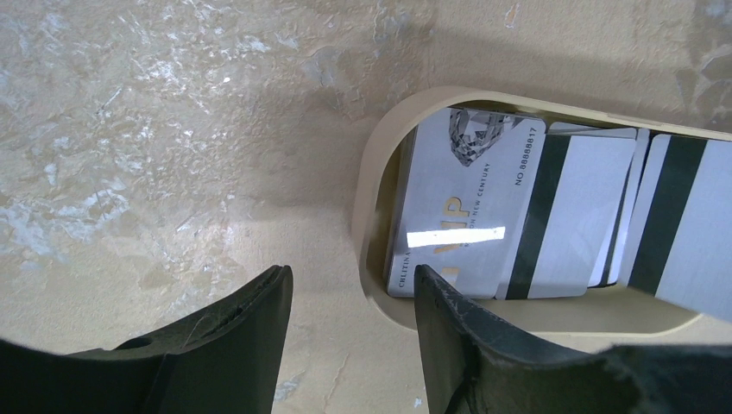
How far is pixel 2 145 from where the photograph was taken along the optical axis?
5.61 inches

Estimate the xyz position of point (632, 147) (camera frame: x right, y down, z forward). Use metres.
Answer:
(0.120, -0.029, 0.169)

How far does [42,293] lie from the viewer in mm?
168

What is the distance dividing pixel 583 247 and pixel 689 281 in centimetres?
4.9

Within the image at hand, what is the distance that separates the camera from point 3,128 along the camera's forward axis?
0.461ft

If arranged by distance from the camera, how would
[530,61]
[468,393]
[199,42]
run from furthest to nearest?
[530,61], [199,42], [468,393]

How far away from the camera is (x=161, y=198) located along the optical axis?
161 millimetres

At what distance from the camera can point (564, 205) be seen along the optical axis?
6.87 inches

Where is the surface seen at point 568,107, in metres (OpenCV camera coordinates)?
(0.079, -0.042, 0.149)

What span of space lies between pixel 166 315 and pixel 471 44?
0.19m

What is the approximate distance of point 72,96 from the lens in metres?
0.14

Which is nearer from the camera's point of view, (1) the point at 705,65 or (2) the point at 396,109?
(2) the point at 396,109

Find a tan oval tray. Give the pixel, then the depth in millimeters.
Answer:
(373,207), 129 millimeters

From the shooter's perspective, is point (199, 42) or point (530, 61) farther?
point (530, 61)

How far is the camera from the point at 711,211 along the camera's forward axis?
0.540 ft

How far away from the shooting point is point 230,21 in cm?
14.0

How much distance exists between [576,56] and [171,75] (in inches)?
6.87

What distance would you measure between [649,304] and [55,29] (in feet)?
0.97
